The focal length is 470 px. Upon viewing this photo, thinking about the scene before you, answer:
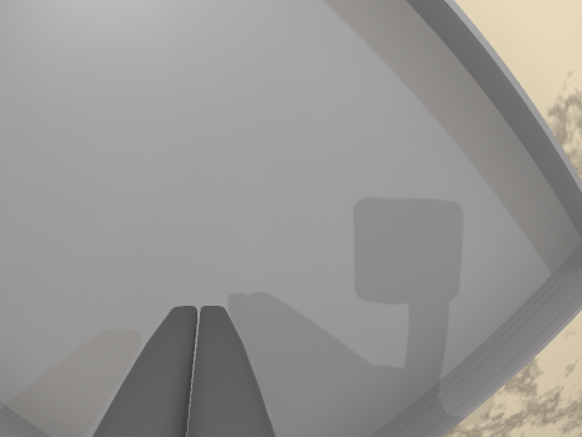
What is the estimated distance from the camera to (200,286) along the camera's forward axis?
174mm

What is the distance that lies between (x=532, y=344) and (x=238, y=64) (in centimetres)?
15.9

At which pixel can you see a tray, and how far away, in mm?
[199, 177], 161 mm

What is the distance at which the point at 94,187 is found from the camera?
6.20 inches

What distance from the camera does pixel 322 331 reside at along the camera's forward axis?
187 mm

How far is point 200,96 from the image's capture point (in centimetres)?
15.2

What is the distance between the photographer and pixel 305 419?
0.202 m

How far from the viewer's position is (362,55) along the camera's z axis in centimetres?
15.4

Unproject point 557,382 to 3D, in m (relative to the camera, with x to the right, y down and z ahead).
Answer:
(0.148, 0.087, 0.221)

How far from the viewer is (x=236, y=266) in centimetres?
17.4

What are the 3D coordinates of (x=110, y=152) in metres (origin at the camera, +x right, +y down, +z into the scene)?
(-0.062, -0.023, 0.154)

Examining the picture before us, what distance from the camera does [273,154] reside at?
16.2 centimetres
